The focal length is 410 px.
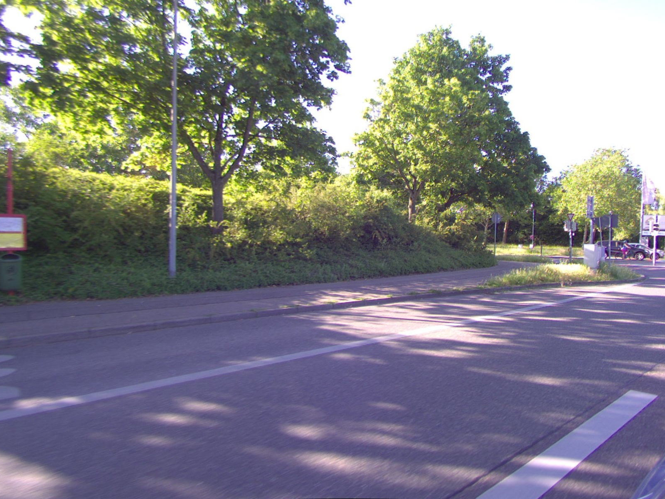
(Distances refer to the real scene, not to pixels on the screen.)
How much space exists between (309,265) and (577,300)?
26.5 feet

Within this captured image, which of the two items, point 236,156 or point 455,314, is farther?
point 236,156

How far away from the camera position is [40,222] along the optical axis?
1020cm

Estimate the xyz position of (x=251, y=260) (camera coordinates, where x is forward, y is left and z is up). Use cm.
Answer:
(1289, 249, -33)

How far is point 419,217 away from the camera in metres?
22.2

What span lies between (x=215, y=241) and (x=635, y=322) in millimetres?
10501

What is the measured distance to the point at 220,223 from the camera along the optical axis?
13.6 meters

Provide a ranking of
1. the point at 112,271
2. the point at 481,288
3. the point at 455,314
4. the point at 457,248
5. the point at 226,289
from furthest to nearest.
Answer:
the point at 457,248 > the point at 481,288 > the point at 226,289 > the point at 112,271 > the point at 455,314

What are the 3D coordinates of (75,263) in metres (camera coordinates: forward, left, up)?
(10.45, 6.33, -0.33)

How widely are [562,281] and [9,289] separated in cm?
1650

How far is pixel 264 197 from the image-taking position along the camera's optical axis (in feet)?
54.3

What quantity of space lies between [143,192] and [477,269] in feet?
46.0

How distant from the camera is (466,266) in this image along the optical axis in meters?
19.6

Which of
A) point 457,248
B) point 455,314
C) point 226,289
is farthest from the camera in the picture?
point 457,248

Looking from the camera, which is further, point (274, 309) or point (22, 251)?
point (22, 251)

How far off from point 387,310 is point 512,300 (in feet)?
12.7

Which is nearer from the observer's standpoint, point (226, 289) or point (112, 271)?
point (112, 271)

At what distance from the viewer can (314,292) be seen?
446 inches

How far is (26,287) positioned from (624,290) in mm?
16818

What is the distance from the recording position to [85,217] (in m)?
10.6

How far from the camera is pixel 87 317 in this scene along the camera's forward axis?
7784 millimetres

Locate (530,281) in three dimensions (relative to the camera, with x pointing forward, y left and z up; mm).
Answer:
(14696, -7206, -1125)

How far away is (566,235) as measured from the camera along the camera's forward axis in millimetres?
74406
